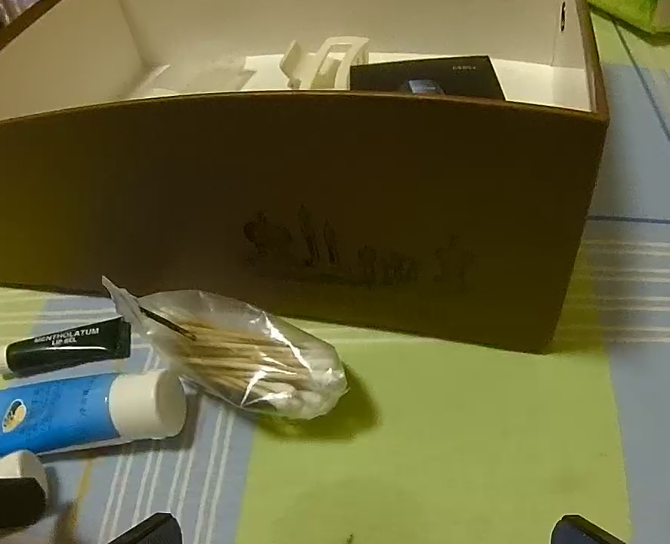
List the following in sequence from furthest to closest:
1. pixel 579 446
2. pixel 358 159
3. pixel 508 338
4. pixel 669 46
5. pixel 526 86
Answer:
pixel 669 46, pixel 526 86, pixel 508 338, pixel 579 446, pixel 358 159

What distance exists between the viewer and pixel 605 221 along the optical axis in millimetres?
269

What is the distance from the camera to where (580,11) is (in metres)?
0.20

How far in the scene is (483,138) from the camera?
0.15 meters

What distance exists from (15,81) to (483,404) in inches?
13.79

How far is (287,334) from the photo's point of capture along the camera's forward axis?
0.669 feet

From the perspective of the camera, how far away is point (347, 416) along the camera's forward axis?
0.717ft

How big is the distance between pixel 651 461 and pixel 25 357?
0.29 meters

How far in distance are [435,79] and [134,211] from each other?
0.17m

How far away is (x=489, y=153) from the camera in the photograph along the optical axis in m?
0.16

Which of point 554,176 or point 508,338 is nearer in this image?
point 554,176

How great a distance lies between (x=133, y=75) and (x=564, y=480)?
44.2 cm

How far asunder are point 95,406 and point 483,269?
0.524 feet

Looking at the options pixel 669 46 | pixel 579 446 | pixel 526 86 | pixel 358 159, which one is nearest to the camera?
pixel 358 159

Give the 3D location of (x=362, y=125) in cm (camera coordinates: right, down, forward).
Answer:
(0.8, -4.3, 16.2)

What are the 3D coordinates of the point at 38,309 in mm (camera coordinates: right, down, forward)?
(-171, 15, 294)

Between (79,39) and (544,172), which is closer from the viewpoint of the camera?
(544,172)

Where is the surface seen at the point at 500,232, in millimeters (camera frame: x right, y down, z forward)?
(54, -14, 180)

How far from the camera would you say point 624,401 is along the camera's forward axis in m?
0.20

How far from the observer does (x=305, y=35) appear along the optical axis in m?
0.41

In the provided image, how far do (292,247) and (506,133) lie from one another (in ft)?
0.32

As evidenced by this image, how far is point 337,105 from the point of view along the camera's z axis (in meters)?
0.16
